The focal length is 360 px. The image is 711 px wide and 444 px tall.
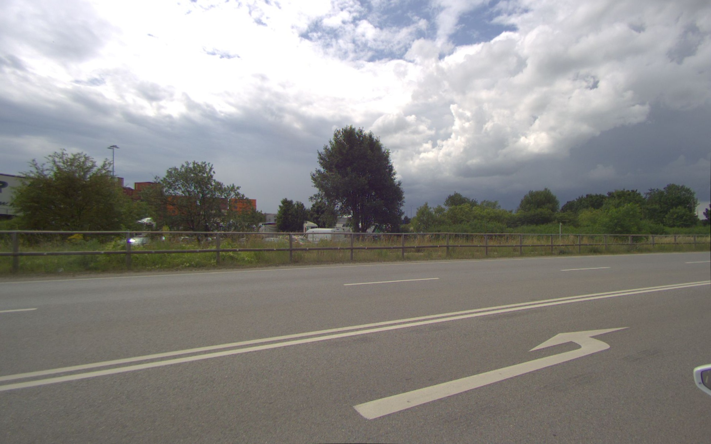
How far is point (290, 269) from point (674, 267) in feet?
46.8

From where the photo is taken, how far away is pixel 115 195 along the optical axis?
59.3ft

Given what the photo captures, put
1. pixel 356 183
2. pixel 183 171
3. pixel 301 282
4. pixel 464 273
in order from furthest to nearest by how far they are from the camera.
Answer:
pixel 356 183, pixel 183 171, pixel 464 273, pixel 301 282

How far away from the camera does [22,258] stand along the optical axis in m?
10.2

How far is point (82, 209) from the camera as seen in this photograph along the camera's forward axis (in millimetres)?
17663

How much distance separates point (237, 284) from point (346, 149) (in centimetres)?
3327

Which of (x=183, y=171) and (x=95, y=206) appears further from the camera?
(x=183, y=171)

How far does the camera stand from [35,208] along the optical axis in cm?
1633

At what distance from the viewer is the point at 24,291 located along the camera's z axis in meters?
7.34

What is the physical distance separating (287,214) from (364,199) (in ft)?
99.7

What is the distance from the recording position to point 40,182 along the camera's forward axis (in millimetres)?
16377

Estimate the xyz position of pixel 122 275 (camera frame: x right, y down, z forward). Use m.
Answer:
(-6.14, 1.28, 9.48)

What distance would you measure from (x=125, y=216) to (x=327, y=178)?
24.5m

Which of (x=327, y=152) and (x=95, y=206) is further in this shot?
(x=327, y=152)

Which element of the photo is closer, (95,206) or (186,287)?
(186,287)

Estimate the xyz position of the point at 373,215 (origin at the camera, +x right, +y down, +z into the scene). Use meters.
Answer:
(1.69, -1.00, 40.26)

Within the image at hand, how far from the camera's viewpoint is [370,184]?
40.9 metres

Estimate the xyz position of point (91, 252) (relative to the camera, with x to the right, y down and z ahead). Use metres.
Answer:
(-8.30, 0.84, 11.35)

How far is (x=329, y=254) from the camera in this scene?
48.7ft

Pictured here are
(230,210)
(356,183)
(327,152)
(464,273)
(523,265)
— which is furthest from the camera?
(327,152)

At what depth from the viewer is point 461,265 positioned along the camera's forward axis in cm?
1317

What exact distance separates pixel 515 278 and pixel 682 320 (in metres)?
4.46

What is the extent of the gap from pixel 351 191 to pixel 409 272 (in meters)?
31.0
